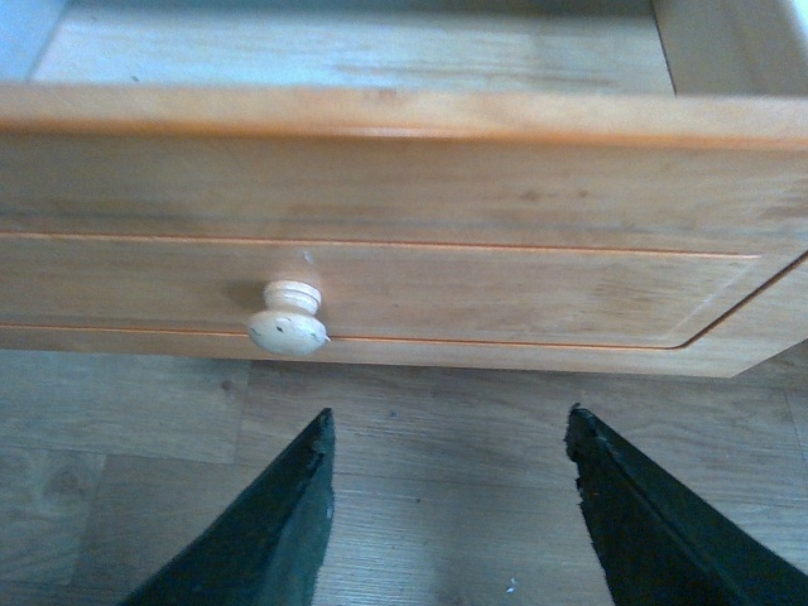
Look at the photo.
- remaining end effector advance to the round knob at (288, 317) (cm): 5.3
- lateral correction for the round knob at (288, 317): left
